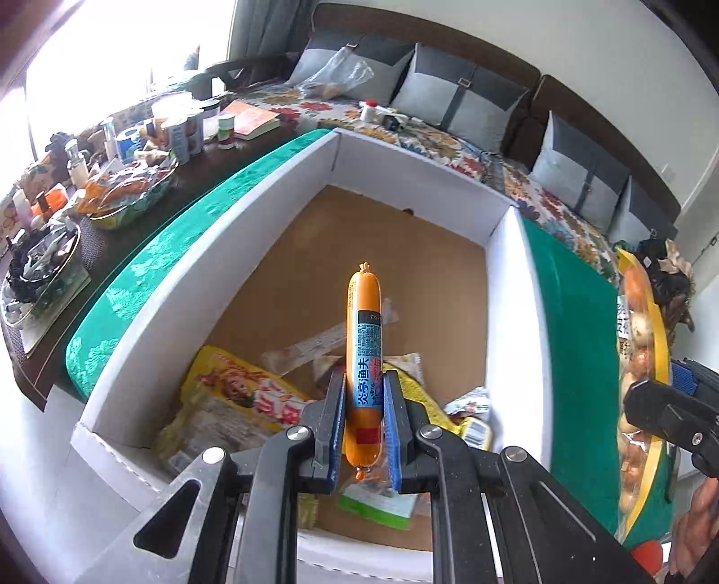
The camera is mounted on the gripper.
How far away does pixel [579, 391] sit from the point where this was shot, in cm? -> About 31.6 centimetres.
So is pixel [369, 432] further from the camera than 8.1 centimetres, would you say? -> yes
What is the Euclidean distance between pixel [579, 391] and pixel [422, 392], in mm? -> Straight line: 294 millimetres.
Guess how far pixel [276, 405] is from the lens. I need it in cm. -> It's about 21.1 centimetres away.
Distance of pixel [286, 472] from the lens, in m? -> Roughly 0.066 metres from the viewpoint.
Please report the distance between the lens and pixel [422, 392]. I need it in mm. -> Its depth is about 241 millimetres.
